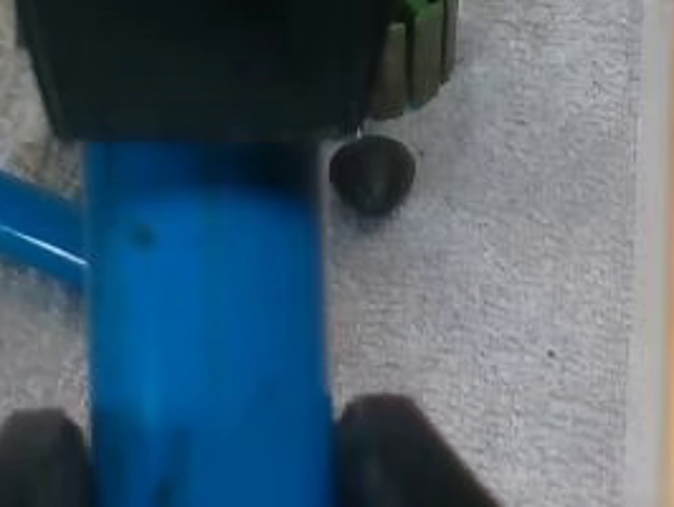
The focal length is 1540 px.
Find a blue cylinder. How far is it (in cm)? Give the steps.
Position in the image: (209, 401)
Edge pixels: (92, 390), (325, 382)
Size in pixels = sqrt((325 - 92)**2 + (390 - 382)**2) = 233 px
Real size ~ 1.4 cm
Depth = focal length * real size / size in pixels = 1540 * 1.4 / 233 = 9.3 cm
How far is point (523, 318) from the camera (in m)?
0.343
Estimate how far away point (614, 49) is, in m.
0.377
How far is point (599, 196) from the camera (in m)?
0.357
